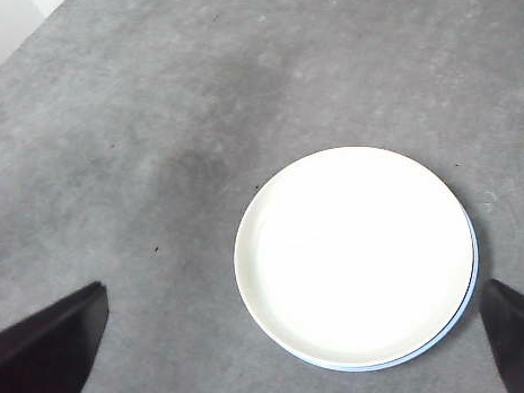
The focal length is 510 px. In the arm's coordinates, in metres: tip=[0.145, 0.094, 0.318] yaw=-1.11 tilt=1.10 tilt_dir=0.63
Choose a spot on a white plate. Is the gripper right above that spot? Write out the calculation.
White plate: pixel (355, 255)
Spot straight below the gripper: below the image
Gap right in the image ≈ -0.035 m
Gap up in the image ≈ 0.184 m
Image right, in the arm's axes = (cos(yaw), sin(yaw)) = (cos(-1.11), sin(-1.11)) = (0.445, -0.896)
Image up, in the arm's axes = (-sin(yaw), cos(yaw)) = (0.896, 0.445)
Move = gap right × image right + gap up × image up = -0.035 × (0.445, -0.896) + 0.184 × (0.896, 0.445) = (0.149, 0.113) m
New position = tip + move = (0.145, 0.094) + (0.149, 0.113) = (0.294, 0.207) m
Distance to move = √(0.149² + 0.113²) = 0.187 m
Lined up (within 0.02 m)? 0.187 ≥ 0.02, so no
